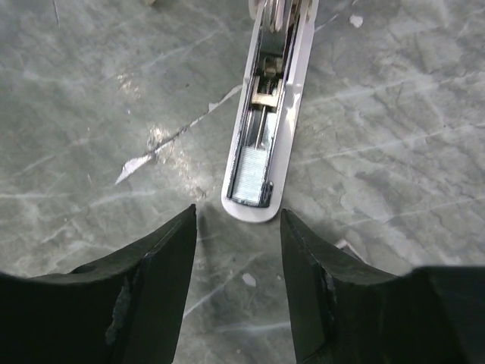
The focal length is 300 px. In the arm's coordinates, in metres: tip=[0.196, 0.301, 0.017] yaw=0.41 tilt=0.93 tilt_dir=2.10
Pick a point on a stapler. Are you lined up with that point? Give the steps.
Stapler: pixel (260, 195)
Spot straight below the gripper: (239, 216)
Offset right in the image ≈ 0.012 m
Offset up in the image ≈ 0.011 m
Image right, in the arm's axes = (cos(yaw), sin(yaw)) = (cos(0.41), sin(0.41)) = (0.917, 0.399)
Image up, in the arm's axes = (-sin(yaw), cos(yaw)) = (-0.399, 0.917)
Move = offset right × image right + offset up × image up = 0.012 × (0.917, 0.399) + 0.011 × (-0.399, 0.917) = (0.007, 0.015) m
Goal = tip + move = (0.196, 0.301) + (0.007, 0.015) = (0.203, 0.316) m
Distance to move = √(0.007² + 0.015²) = 0.017 m
Lined up (within 0.02 m)? 0.017 < 0.02, so yes
